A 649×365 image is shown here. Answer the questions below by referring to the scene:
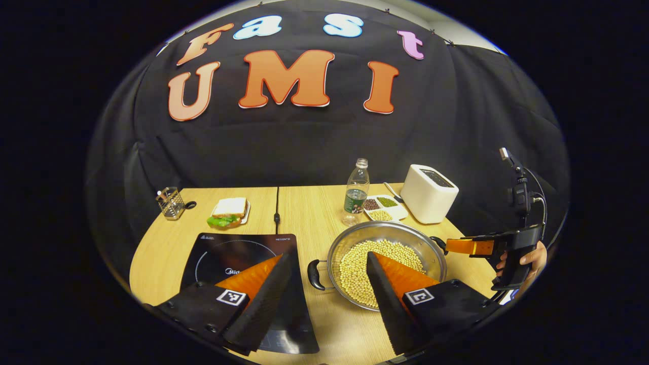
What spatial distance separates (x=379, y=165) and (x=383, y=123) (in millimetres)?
218

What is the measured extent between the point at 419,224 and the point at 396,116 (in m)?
0.490

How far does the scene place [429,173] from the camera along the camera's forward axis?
495 mm

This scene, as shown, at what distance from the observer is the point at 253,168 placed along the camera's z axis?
0.662 m

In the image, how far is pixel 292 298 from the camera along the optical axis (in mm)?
226

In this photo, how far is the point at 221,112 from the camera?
0.493 metres

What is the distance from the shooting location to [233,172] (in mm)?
659

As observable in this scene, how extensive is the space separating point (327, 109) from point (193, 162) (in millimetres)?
675

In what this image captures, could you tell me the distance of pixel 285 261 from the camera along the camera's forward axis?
13.0 cm

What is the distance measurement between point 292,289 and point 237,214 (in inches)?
11.89

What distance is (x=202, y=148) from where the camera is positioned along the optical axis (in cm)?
56.4

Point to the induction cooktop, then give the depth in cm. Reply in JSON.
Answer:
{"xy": [238, 253], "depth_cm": 29.6}

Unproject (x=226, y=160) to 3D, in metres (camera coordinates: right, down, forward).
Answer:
(-0.432, -0.119, 0.620)

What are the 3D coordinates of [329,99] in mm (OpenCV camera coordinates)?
(22, -357, 523)

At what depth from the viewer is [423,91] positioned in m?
0.503

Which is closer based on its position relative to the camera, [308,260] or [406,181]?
[308,260]

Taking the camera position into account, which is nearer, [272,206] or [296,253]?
[296,253]

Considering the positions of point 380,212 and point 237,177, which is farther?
point 237,177
